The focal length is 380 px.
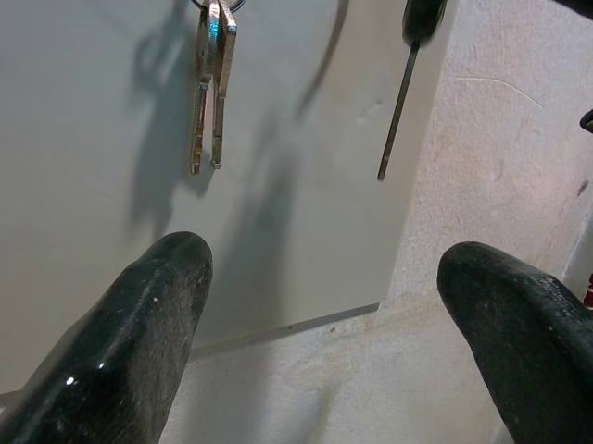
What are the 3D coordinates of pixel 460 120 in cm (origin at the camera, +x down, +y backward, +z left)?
(-5.8, -21.7, -9.3)

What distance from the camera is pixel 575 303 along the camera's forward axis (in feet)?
0.218

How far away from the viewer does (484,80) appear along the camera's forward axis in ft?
0.701

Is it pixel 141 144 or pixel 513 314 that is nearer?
pixel 513 314

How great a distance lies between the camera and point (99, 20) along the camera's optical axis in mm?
112

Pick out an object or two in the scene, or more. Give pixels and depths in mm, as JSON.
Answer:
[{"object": "silver keys", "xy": [213, 44], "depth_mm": 112}]

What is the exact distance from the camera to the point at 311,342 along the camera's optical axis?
0.220 meters

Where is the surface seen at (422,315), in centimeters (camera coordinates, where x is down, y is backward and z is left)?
(6.8, -26.8, -8.7)

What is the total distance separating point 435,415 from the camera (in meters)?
0.329

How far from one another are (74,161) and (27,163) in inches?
0.50

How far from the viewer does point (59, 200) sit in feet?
0.402

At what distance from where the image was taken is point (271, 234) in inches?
6.84

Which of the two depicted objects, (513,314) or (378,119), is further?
(378,119)

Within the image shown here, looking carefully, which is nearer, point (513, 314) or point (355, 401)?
point (513, 314)

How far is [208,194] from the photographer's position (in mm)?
150

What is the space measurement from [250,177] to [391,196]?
87 mm

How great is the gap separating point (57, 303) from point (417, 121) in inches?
7.14

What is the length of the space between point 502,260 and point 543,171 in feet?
0.790
